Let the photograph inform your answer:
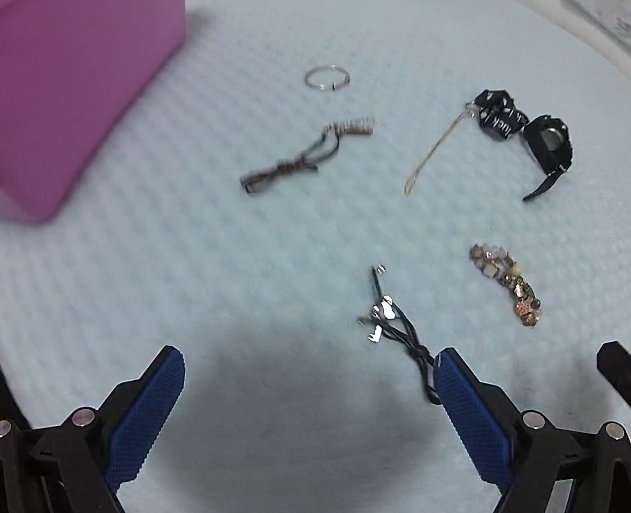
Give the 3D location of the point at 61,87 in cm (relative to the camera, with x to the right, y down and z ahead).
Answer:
(-17.8, -12.0, 15.7)

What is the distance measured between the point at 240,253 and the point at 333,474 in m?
0.149

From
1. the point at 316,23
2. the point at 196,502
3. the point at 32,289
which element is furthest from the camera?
the point at 316,23

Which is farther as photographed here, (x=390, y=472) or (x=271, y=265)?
(x=271, y=265)

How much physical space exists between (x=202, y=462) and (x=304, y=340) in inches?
3.78

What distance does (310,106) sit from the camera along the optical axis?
28.1 cm

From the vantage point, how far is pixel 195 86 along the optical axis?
283 mm

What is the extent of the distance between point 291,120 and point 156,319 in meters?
0.196

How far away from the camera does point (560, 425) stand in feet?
0.583

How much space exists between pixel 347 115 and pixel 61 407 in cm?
32.6

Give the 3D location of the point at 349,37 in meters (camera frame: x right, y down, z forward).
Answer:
(0.046, -0.286, 0.358)

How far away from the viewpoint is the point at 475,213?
0.249 meters

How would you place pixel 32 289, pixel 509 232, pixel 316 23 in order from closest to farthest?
pixel 32 289, pixel 509 232, pixel 316 23

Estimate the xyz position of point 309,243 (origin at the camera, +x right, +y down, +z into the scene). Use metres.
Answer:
(-0.004, -0.008, 0.218)

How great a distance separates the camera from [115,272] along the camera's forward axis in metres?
0.193

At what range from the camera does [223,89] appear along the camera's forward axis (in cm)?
28.3

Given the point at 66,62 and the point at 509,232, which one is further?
the point at 509,232

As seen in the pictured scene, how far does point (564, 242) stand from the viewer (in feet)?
0.831

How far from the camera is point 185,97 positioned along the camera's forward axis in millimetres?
275

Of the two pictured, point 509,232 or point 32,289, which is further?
point 509,232

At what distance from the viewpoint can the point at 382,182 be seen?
250mm

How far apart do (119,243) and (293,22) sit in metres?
0.364
